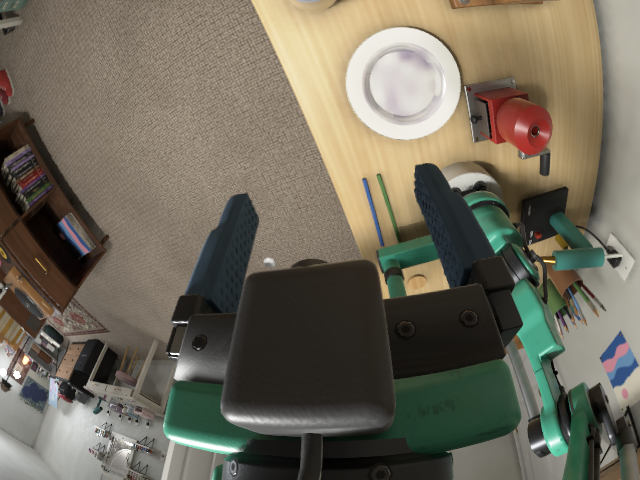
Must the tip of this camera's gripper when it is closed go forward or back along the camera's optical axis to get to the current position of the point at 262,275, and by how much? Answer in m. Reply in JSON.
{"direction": "back", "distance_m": 0.076}

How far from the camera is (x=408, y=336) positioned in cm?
5.3

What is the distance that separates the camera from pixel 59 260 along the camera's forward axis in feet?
4.730

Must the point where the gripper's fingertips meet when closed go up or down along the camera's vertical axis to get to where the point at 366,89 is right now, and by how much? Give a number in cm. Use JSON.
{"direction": "up", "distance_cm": 19.1}

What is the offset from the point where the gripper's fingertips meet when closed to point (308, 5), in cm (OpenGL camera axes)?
(-1.9, 25.4, -11.8)

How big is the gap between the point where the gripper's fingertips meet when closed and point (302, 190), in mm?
1306

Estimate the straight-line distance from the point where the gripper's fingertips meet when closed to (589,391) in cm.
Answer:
29.2

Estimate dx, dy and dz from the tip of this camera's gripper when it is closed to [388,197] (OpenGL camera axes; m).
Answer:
(0.114, 0.053, -0.344)

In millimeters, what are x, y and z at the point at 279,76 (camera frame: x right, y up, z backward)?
(-176, 711, -1051)

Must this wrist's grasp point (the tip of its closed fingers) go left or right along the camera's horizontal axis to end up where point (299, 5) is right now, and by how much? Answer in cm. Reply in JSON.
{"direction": "left", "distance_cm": 3.1}

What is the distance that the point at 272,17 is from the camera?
293mm

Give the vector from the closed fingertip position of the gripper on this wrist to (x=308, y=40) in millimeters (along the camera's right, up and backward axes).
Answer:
(-22, 256, -190)

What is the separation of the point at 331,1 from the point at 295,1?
0.171ft

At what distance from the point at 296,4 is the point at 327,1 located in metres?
0.040

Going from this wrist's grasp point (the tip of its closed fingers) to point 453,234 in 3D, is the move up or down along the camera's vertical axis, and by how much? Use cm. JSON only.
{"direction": "down", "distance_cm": 2.0}

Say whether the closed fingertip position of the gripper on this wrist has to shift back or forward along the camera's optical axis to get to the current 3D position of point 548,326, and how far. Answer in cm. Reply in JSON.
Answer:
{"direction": "forward", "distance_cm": 8.2}

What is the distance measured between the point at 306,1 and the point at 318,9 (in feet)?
0.203

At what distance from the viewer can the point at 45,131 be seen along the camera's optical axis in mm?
1106

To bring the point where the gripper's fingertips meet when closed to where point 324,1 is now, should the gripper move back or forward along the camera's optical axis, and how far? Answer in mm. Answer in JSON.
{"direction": "forward", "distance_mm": 109}

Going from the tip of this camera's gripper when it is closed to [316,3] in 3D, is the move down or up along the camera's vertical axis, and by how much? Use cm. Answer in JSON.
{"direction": "up", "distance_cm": 24.8}
